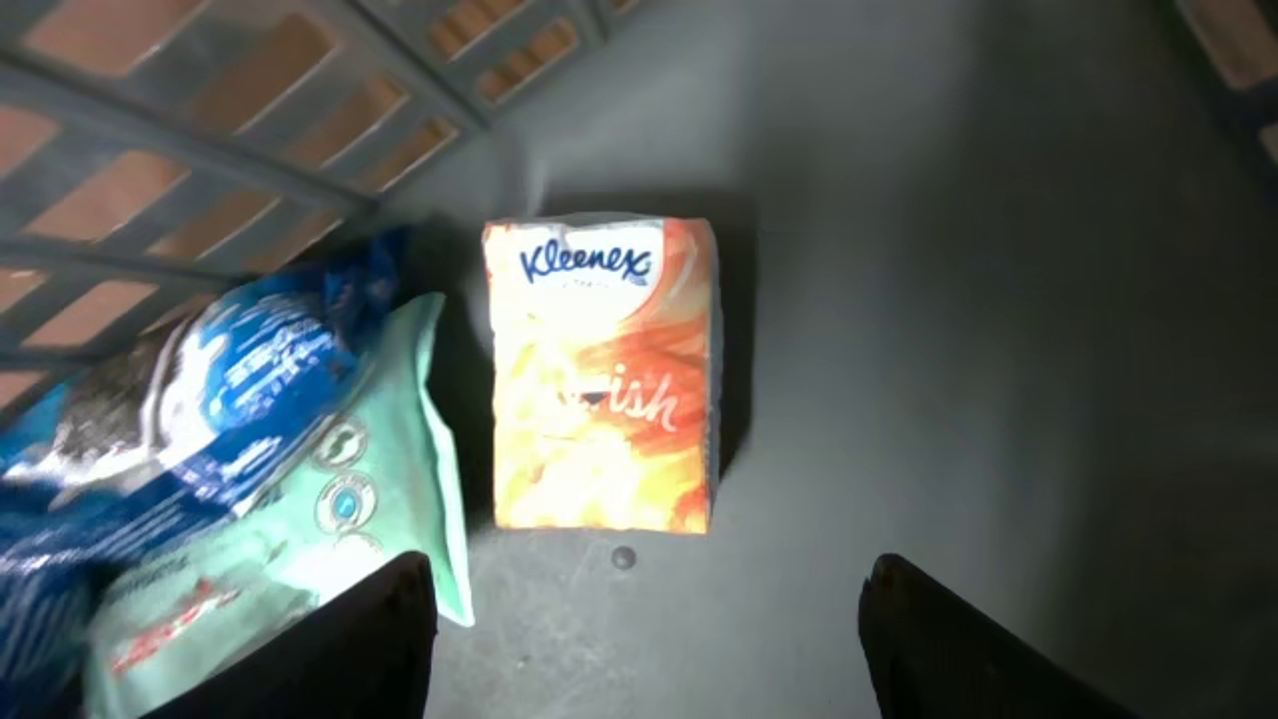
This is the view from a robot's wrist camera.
> From the camera's view, which side of the blue pack at pixel column 144, row 456 should you push, left or right, to slide it toward the teal pack at pixel column 362, row 506?
left
> If the two objects switched spots, which would shift right in the camera's view, the blue pack at pixel column 144, row 456 or the teal pack at pixel column 362, row 506?
the blue pack
